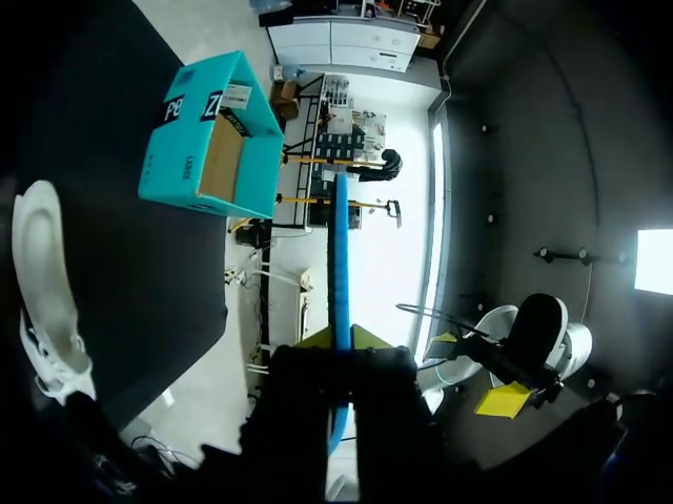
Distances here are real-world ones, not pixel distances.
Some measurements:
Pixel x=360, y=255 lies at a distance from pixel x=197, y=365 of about 8.0 ft.
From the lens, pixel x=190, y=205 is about 1.2 ft away.
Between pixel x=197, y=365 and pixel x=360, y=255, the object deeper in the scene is pixel x=360, y=255.
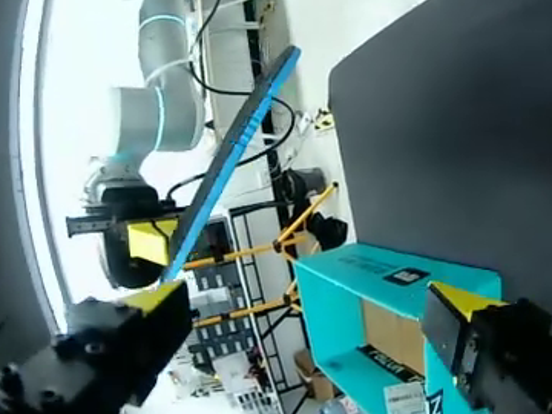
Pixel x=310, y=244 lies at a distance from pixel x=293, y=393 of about 6.3 ft.
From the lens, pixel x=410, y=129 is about 1.6 ft away.
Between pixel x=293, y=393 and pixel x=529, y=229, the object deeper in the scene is pixel x=293, y=393.
